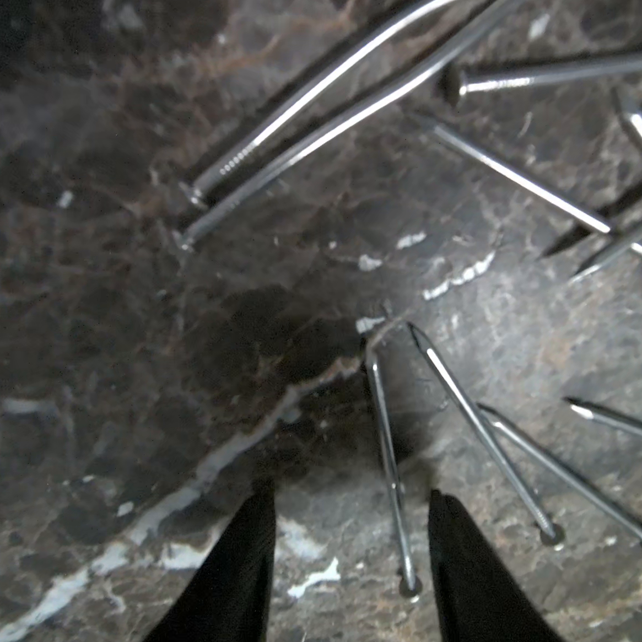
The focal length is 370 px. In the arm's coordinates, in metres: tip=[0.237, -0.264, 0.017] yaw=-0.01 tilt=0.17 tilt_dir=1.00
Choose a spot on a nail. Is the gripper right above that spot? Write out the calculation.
Nail: pixel (551, 535)
Spot straight below the gripper: (352, 500)
Error right in the picture ≈ 0.057 m
Error up in the picture ≈ -0.015 m
Picture right, in the arm's axes = (cos(yaw), sin(yaw)) = (cos(-0.01), sin(-0.01)) = (1.000, -0.010)
Picture up, in the arm's axes = (-sin(yaw), cos(yaw)) = (0.010, 1.000)
Move = error right × picture right + error up × picture up = 0.057 × (1.000, -0.010) + (-0.015) × (0.010, 1.000) = (0.057, -0.016) m
Target = tip + move = (0.237, -0.264) + (0.057, -0.016) = (0.294, -0.280) m
Length of the move = √(0.057² + (-0.016)²) = 0.059 m
Lined up (within 0.02 m)? 0.059 ≥ 0.02, so no
